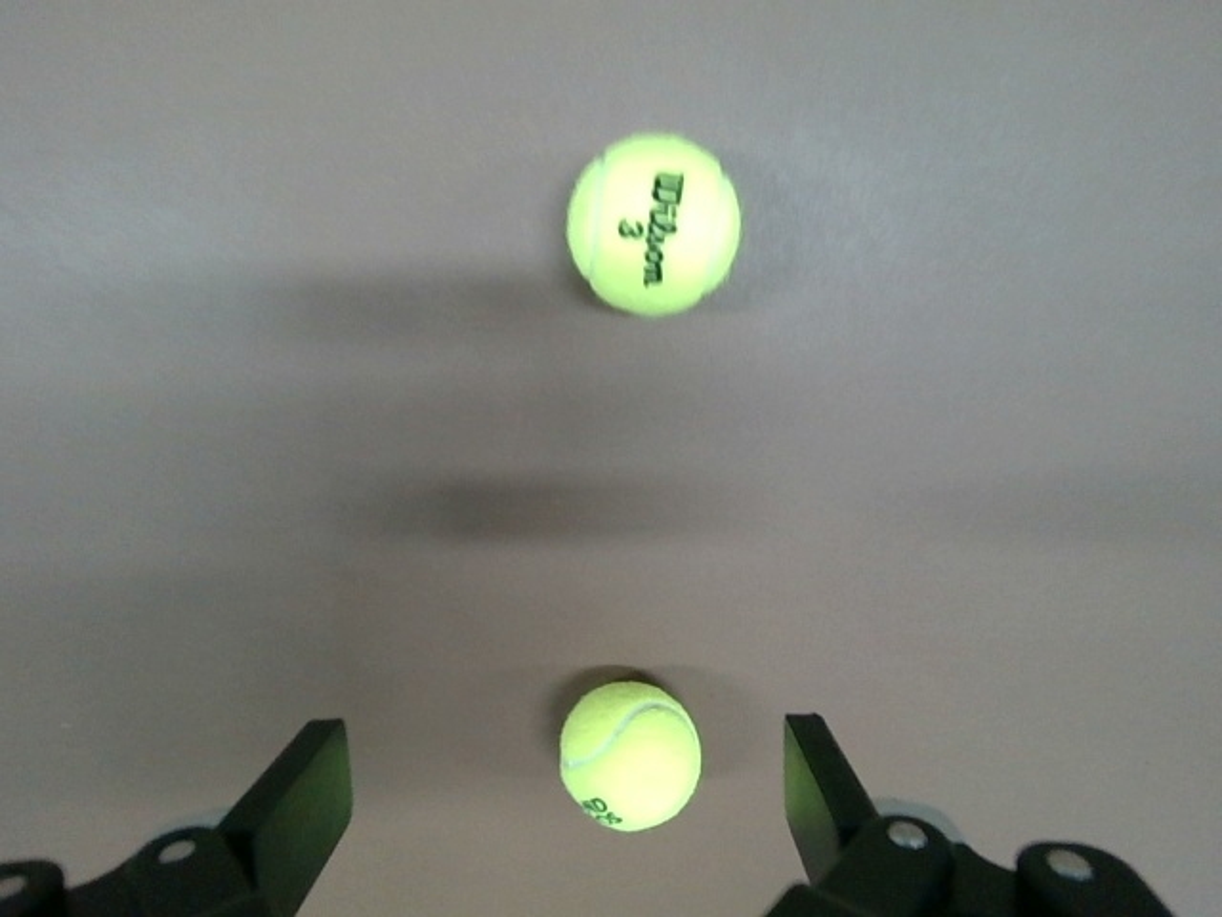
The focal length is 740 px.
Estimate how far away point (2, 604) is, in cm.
38.2
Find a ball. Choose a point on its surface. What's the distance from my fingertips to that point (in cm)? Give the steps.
Where the fingertips would meet: at (566, 730), depth ≈ 16.4 cm
Ball: at (655, 220), depth ≈ 26.4 cm
Forward = object depth − fingertip depth = 26.4 − 16.4 = 10.0 cm
Right of the fingertips ≈ 2.5 cm
Down from the fingertips ≈ -14.6 cm
Total distance = √(forward² + right² + down²) = √(10.0² + 2.5² + (-14.6)²) = 17.9 cm
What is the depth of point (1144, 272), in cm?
32.4
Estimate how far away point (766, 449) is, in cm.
34.9
